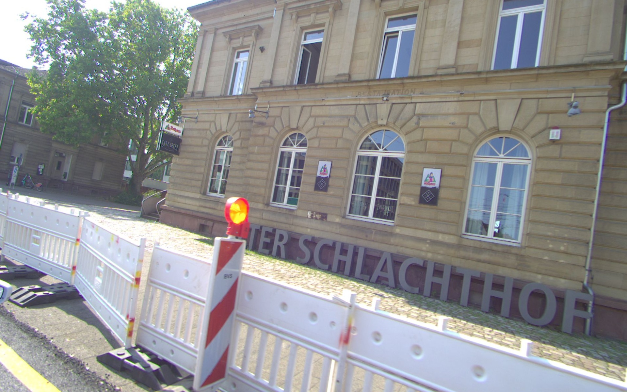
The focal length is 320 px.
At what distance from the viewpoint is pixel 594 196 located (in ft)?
23.5

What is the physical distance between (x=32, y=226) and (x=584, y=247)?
10.5 meters

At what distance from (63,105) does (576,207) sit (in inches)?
1474

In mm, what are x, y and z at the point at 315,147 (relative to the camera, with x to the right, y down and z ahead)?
(15, -1885, 10993)

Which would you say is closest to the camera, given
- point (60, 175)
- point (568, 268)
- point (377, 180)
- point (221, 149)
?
point (568, 268)

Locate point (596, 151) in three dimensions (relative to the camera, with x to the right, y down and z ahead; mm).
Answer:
(6353, -1147, 7261)

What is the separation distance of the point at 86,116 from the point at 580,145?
32707mm

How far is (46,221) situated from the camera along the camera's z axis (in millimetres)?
4799

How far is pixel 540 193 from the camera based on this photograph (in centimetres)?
767

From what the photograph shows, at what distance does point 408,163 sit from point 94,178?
132ft

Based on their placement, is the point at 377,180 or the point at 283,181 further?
the point at 283,181

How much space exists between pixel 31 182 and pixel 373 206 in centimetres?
3161

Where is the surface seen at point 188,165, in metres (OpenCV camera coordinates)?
(-5.90, -1.76, 15.05)

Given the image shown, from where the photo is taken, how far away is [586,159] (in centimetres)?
733

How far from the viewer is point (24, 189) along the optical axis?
27.2 m

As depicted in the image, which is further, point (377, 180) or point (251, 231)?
point (377, 180)

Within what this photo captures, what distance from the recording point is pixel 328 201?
10.5 m

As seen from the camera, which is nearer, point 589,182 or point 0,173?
point 589,182

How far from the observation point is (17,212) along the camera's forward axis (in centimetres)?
515

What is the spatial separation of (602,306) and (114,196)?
38.4 metres

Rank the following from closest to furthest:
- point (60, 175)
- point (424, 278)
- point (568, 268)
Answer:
1. point (568, 268)
2. point (424, 278)
3. point (60, 175)

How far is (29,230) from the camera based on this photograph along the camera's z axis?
4979mm

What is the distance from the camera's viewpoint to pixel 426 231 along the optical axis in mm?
8915
